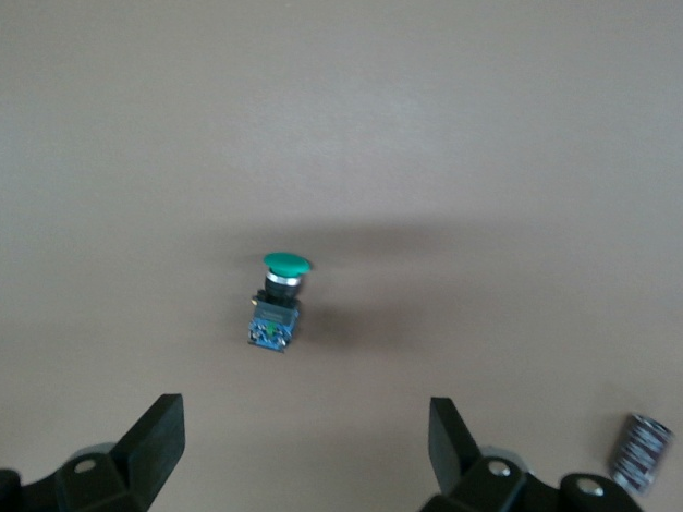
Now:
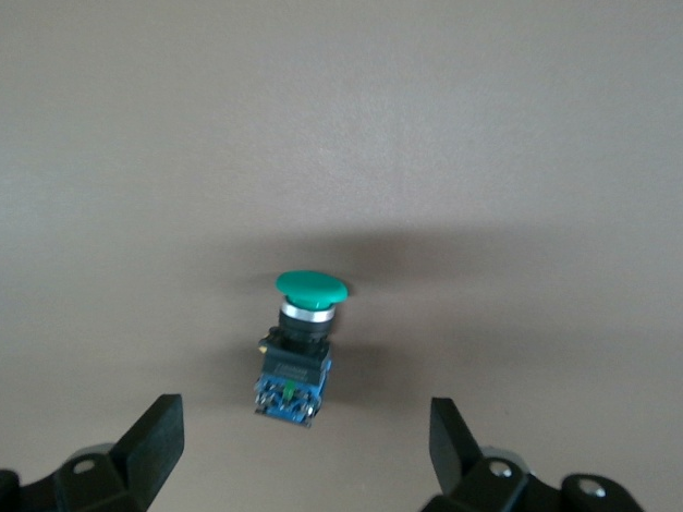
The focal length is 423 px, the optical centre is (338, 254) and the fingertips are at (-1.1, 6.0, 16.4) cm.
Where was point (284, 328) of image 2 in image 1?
[268, 288]
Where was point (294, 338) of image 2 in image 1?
[275, 295]
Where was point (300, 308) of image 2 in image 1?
[278, 276]
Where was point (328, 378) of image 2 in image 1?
[296, 323]
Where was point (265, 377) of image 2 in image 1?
[255, 320]
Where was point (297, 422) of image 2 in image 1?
[276, 349]
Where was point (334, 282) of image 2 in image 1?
[301, 260]
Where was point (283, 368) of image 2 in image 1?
[267, 314]
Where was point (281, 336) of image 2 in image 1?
[266, 294]
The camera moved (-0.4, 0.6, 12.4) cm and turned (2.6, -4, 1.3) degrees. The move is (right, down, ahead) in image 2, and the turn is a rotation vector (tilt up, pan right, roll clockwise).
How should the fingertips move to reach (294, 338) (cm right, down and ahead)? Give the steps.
In image 1: (275, 295)
Lens distortion: small
Without the rotation = (275, 295) rotated by (-2.6, 4, -1.3) degrees = (306, 315)
Disparity in y = 315 − 338 = -23 px
Pixels from centre = 315 − 254 = 61 px
Depth = (focal length × move down − pixels from centre × move ahead) / disparity = (423 × 0.6 − 61 × 12.4) / (-23) = (253.8 − 756.4) / (-23) = -502.6 / (-23) = 21.9 cm
Right of the camera = (x − centre x) × depth / focal length = (294 − 338) × 21.9 / 423 = -2.3 cm
Down from the camera = (y − centre y) × depth / focal length = (338 − 254) × 21.9 / 423 = 4.3 cm
From the fingertips = (right, down, depth) − fingertips = (-2.3, 4.3, 21.9) − (-1.1, 6.0, 16.4) = (-1.2, -1.7, 5.5) cm
Between the fingers? no
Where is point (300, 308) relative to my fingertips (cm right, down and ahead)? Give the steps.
In image 1: (278, 276)
Lens distortion: small
Without the rotation = (278, 276) rotated by (-2.6, 4, -1.3) degrees = (308, 296)
Disparity in y = 296 − 308 = -12 px
Pixels from centre = 296 − 254 = 42 px
Depth = (focal length × move down − pixels from centre × move ahead) / disparity = (423 × 0.6 − 42 × 12.4) / (-12) = (253.8 − 520.8) / (-12) = -267 / (-12) = 22.2 cm
Right of the camera = (x − centre x) × depth / focal length = (300 − 338) × 22.2 / 423 = -2.0 cm
Down from the camera = (y − centre y) × depth / focal length = (308 − 254) × 22.2 / 423 = 2.8 cm
From the fingertips = (right, down, depth) − fingertips = (-2.0, 2.8, 22.2) − (-1.1, 6.0, 16.4) = (-0.9, -3.2, 5.8) cm
Between the fingers? no
